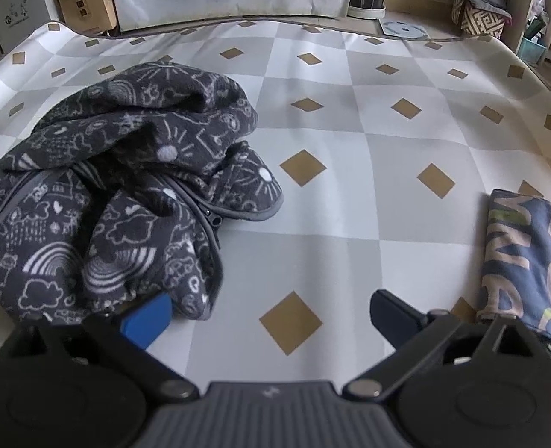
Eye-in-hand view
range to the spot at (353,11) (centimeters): 134.2
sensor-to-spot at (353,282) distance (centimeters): 29.8
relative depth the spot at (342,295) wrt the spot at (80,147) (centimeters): 6.7
